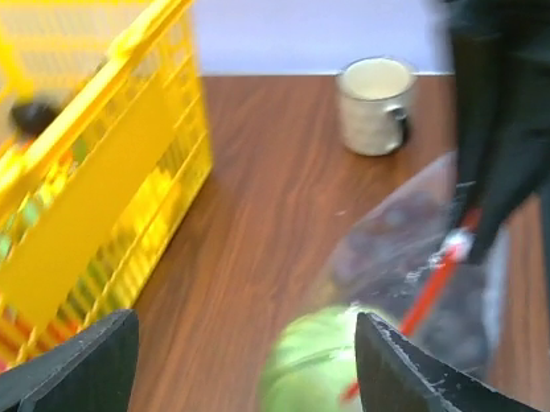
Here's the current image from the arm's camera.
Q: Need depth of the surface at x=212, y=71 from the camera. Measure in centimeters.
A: 91
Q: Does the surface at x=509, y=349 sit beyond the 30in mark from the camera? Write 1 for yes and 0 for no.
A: 0
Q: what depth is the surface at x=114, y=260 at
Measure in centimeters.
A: 47
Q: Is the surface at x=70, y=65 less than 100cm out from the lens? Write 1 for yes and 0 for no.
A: 1
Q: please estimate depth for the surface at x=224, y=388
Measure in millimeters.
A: 452
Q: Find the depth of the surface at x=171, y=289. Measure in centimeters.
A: 54
